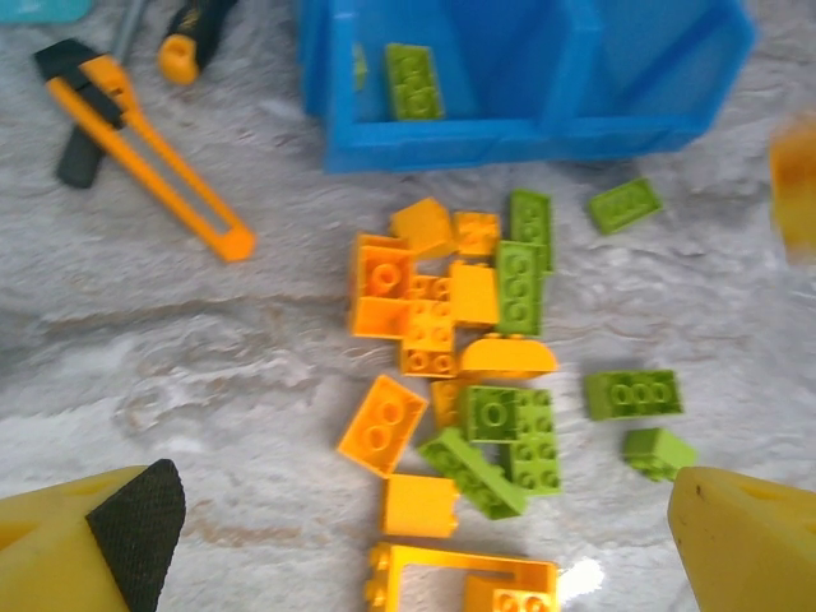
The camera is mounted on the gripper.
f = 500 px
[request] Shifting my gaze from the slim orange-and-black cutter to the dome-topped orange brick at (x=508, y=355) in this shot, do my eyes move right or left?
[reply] right
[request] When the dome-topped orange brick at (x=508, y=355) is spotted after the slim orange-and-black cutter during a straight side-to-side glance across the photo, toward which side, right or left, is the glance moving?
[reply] right
